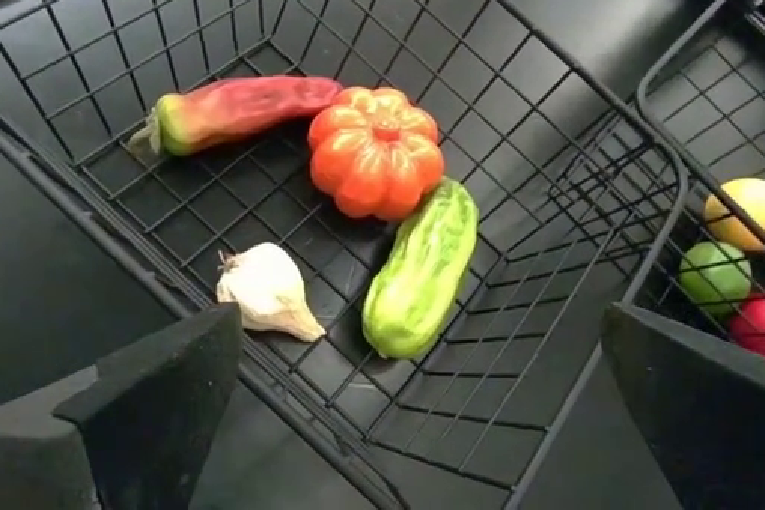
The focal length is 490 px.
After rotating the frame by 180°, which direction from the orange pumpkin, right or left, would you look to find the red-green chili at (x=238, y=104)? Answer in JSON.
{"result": "right"}
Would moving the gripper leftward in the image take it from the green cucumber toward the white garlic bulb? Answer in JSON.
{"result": "yes"}
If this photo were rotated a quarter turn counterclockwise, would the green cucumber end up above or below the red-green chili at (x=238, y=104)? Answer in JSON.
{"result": "above"}
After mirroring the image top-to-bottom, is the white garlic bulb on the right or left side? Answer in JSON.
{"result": "left"}
